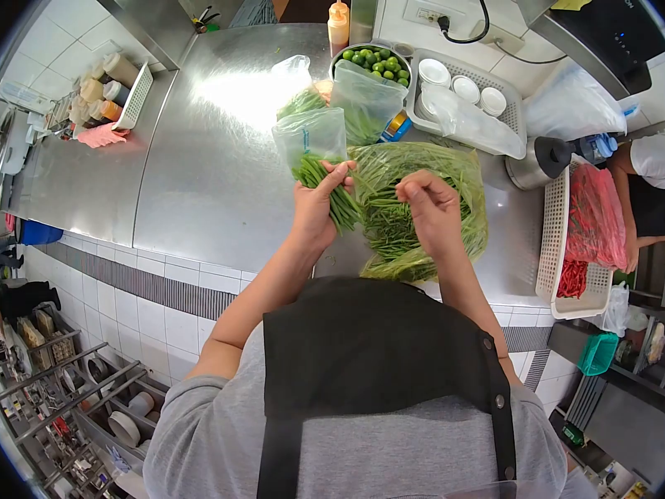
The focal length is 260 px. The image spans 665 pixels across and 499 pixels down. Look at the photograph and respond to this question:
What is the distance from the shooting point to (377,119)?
17.13 inches

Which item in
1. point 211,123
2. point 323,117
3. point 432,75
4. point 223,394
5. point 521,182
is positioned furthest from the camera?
point 211,123

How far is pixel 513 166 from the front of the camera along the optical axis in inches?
20.39

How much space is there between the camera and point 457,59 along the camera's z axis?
45.9 cm

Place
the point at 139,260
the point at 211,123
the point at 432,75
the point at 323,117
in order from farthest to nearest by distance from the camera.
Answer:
1. the point at 139,260
2. the point at 211,123
3. the point at 432,75
4. the point at 323,117

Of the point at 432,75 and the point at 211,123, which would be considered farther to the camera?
the point at 211,123

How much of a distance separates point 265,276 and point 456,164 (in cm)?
42.9

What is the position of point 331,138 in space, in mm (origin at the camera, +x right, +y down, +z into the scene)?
(-4, -202, 436)

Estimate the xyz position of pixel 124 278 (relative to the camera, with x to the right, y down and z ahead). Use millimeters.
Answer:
(-1736, 236, 1593)

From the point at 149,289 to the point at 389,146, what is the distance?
1.946 m

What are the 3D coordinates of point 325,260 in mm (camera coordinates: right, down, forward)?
(-16, 25, 566)

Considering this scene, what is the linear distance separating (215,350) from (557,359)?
8.692 ft

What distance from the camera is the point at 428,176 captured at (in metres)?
0.309

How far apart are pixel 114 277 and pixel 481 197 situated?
8.228ft

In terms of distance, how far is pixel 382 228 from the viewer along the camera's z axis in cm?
53.4

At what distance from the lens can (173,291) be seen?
5.131 feet

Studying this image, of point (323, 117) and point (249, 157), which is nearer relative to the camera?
point (323, 117)

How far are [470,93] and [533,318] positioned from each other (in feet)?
5.883

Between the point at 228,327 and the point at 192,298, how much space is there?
4.715 ft

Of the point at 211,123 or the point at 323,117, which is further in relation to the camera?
the point at 211,123

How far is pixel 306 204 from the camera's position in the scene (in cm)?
35.2

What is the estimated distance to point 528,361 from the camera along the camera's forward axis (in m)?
1.505

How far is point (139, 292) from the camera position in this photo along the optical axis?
5.263 feet
